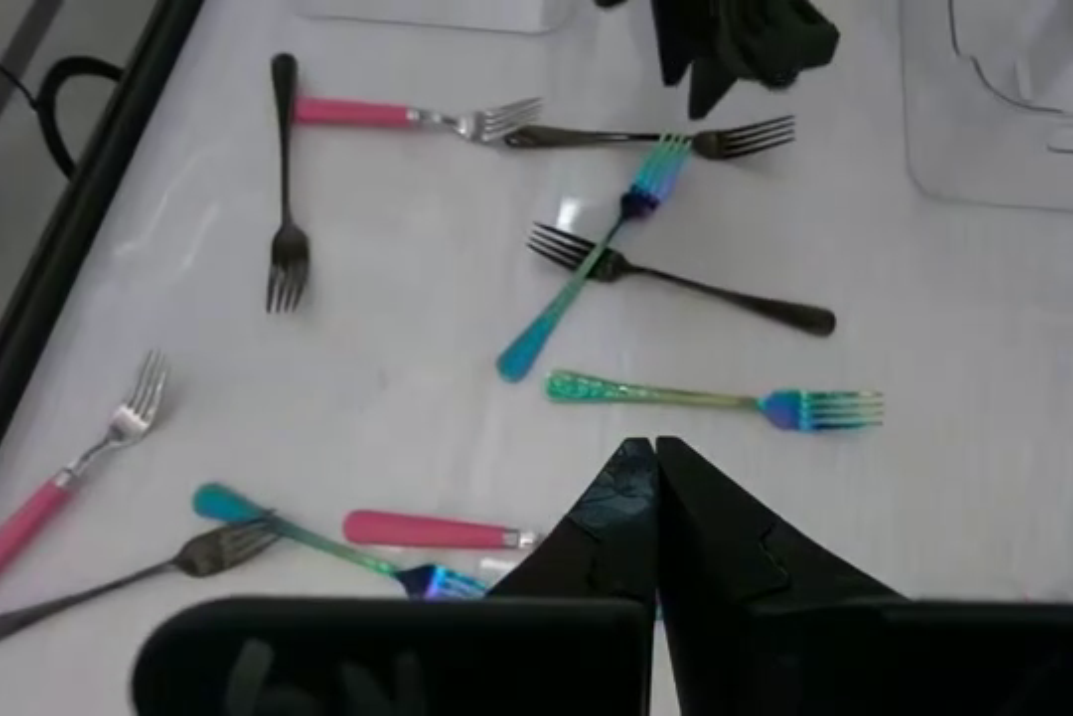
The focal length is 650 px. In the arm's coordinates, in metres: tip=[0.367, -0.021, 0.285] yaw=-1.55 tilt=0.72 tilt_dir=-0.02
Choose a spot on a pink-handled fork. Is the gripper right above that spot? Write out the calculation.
Pink-handled fork: pixel (432, 532)
Where the gripper would land: (587, 572)
Error right in the image ≈ -0.092 m
Error up in the image ≈ 0.022 m
Image right, in the arm's axes = (cos(yaw), sin(yaw)) = (cos(-1.55), sin(-1.55)) = (0.021, -1.000)
Image up, in the arm's axes = (-sin(yaw), cos(yaw)) = (1.000, 0.021)
Move = error right × image right + error up × image up = -0.092 × (0.021, -1.000) + 0.022 × (1.000, 0.021) = (0.020, 0.092) m
Goal = tip + move = (0.367, -0.021) + (0.020, 0.092) = (0.387, 0.071) m
Length of the move = √(0.020² + 0.092²) = 0.094 m
Lined up (within 0.02 m)? 0.094 ≥ 0.02, so no
